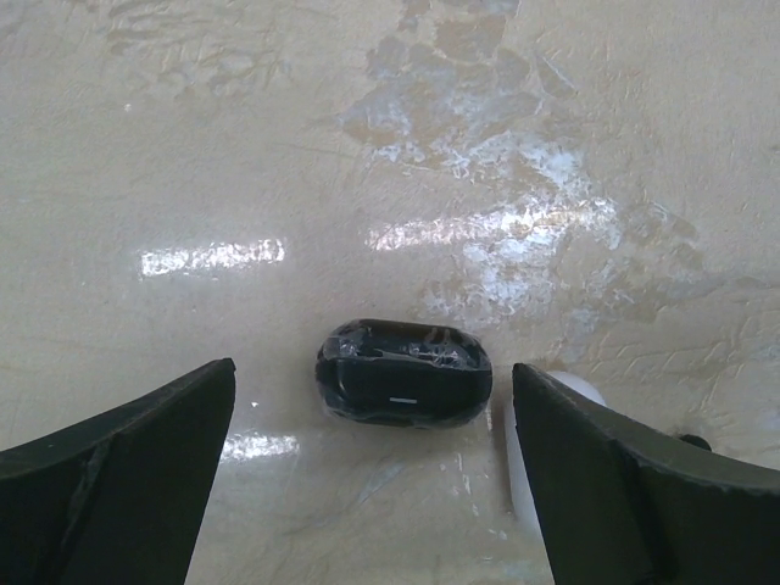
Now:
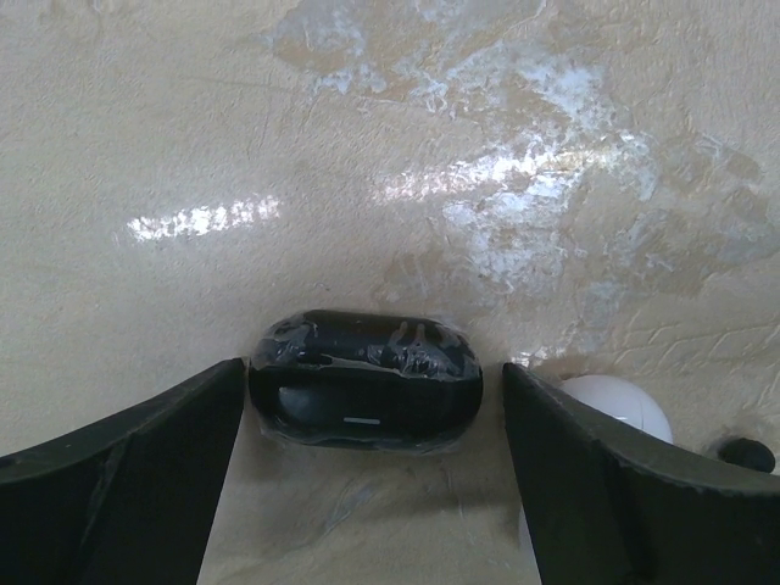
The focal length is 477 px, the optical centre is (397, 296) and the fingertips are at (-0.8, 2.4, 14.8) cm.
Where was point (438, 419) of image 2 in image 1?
[459, 400]
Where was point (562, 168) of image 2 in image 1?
[552, 223]
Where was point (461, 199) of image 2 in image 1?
[477, 242]
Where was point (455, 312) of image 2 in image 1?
[469, 327]
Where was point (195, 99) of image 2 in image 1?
[283, 159]
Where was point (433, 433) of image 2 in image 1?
[456, 411]
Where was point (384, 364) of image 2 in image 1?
[421, 357]
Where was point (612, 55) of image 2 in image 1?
[589, 144]
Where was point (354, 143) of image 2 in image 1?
[399, 197]
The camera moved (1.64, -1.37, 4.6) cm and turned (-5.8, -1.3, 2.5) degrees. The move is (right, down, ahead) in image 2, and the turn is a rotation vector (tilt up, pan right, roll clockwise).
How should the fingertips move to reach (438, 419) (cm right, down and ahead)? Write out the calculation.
In image 1: (459, 400)
Lens distortion: small
With the camera's turn undone = (459, 400) rotated by (5.8, 1.3, -2.5) degrees = (472, 348)
Shift in y = 348 - 419 = -71 px
Pixels from centre = 348 - 296 = 52 px
Depth = (focal length * move down - pixels from centre * move ahead) / shift = (477 * (-1.37) - 52 * 4.6) / (-71) = (-653.49 - 239.2) / (-71) = -892.69 / (-71) = 12.6 cm
Right of the camera = (x - centre x) * depth / focal length = (438 - 397) * 12.6 / 477 = 1.1 cm
Down from the camera = (y - centre y) * depth / focal length = (419 - 296) * 12.6 / 477 = 3.2 cm
Offset = (right, down, depth) - fingertips = (1.1, 3.2, 12.6) - (-0.8, 2.4, 14.8) = (1.9, 0.8, -2.2) cm
Would closing now pinch that exact spot? maybe
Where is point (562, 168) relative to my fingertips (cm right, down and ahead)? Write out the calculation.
In image 1: (552, 223)
Lens distortion: small
With the camera's turn undone = (552, 223) rotated by (5.8, 1.3, -2.5) degrees = (563, 165)
Shift in y = 165 - 168 = -3 px, too small to triangulate
Depth by eye ≈ 14.7 cm
Right of the camera = (x - centre x) * depth / focal length = (562 - 397) * 14.7 / 477 = 5.1 cm
Down from the camera = (y - centre y) * depth / focal length = (168 - 296) * 14.7 / 477 = -3.9 cm
Offset = (right, down, depth) - fingertips = (5.1, -3.9, 14.7) - (-0.8, 2.4, 14.8) = (5.9, -6.3, -0.1) cm
Would closing now pinch that exact spot? no
